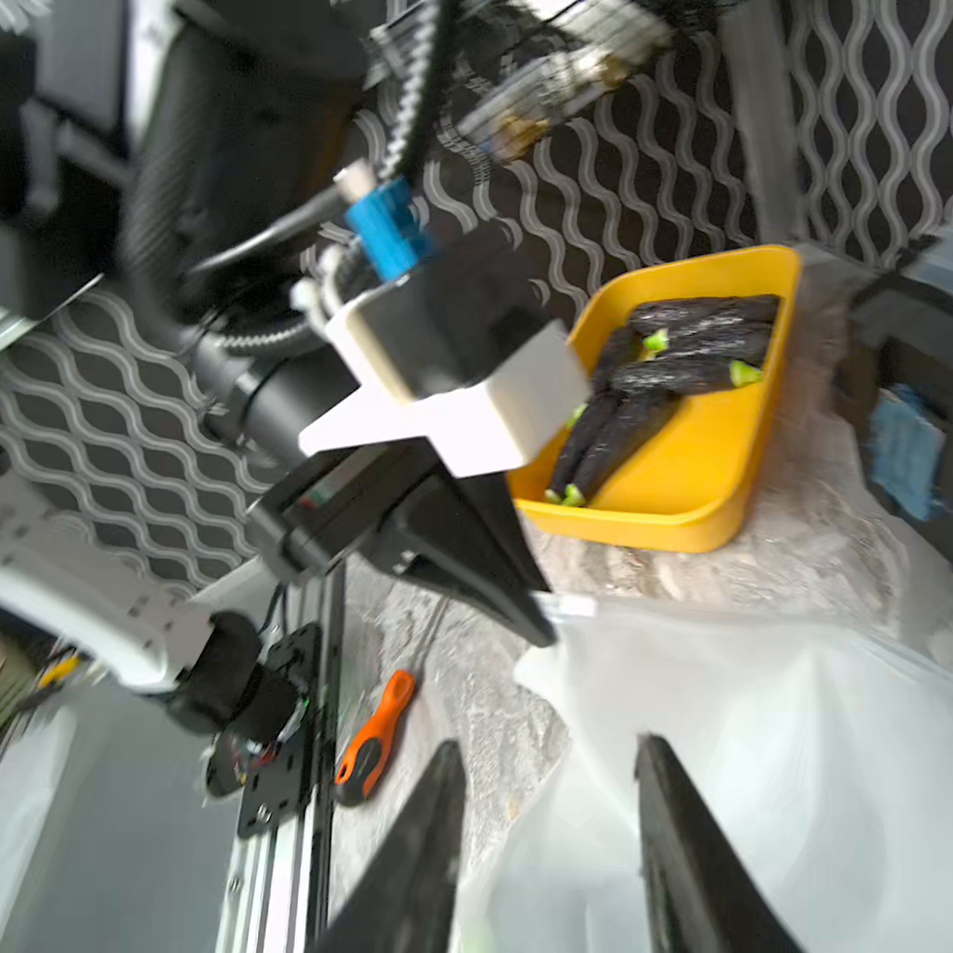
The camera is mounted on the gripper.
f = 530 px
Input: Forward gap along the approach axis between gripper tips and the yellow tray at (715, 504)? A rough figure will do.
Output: 29 centimeters
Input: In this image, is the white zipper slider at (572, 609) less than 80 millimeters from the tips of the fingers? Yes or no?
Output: no
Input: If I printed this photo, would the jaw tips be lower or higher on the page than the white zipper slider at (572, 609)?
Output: lower
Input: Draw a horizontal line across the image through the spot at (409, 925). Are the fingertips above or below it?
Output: above
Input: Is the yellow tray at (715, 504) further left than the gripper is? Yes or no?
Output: no
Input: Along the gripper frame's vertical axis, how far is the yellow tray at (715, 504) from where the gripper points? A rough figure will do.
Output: 12 centimeters down
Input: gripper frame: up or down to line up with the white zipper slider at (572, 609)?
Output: down
